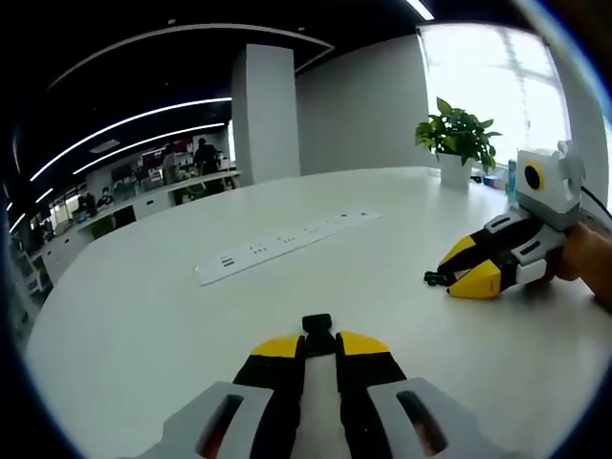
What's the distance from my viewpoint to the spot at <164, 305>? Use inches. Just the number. 5.8
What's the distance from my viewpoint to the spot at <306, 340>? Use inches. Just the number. 4.3
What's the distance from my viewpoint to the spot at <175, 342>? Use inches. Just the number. 4.4
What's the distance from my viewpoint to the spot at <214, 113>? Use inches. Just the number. 162.3
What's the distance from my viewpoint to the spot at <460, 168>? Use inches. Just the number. 22.0
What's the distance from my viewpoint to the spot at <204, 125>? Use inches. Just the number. 167.7
